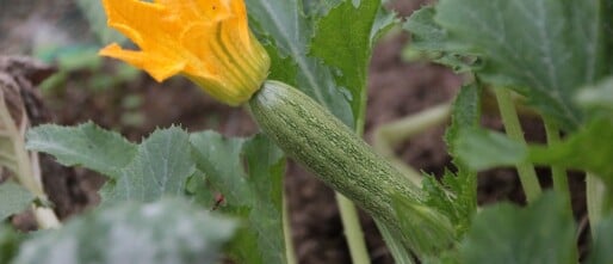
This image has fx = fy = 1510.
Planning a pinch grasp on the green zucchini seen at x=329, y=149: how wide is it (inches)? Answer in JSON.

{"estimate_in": 1.7}

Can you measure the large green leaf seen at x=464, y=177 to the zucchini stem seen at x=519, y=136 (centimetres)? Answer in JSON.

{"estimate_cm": 9.8}

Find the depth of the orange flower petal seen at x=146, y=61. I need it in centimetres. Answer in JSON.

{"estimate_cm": 104.1}

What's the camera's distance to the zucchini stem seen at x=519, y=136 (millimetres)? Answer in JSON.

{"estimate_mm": 1170}

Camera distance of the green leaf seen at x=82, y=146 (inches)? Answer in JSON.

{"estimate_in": 48.1}

